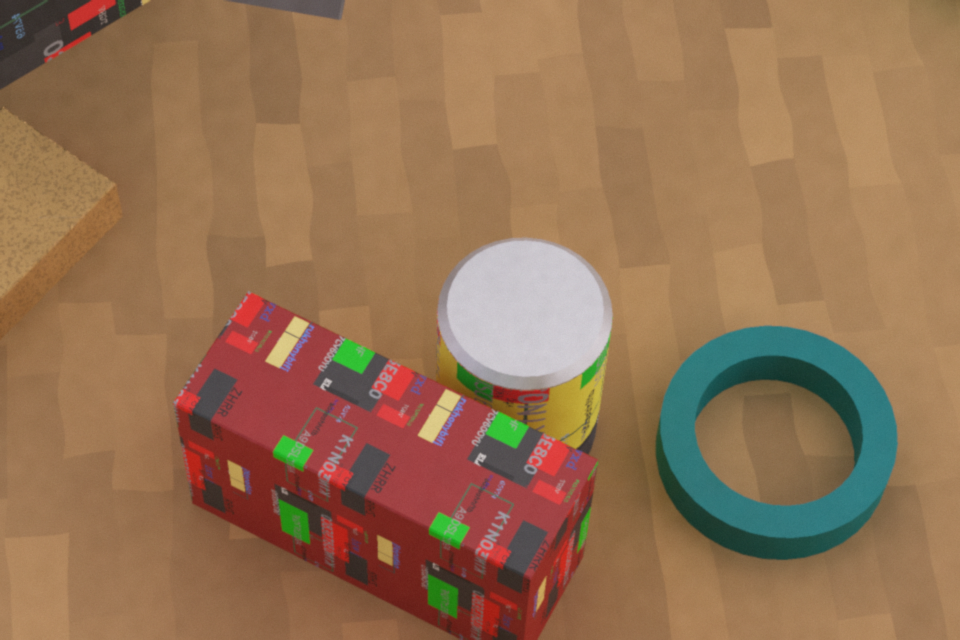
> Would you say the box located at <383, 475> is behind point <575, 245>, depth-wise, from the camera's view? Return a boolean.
False
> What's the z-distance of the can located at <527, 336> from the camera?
99.0 centimetres.
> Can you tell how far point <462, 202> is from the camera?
115.2 centimetres.
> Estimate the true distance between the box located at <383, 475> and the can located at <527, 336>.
8.5 centimetres.
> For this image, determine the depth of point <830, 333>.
112.1 centimetres.
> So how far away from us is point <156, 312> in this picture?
111.7 centimetres.
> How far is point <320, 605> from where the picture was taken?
104.6 centimetres.
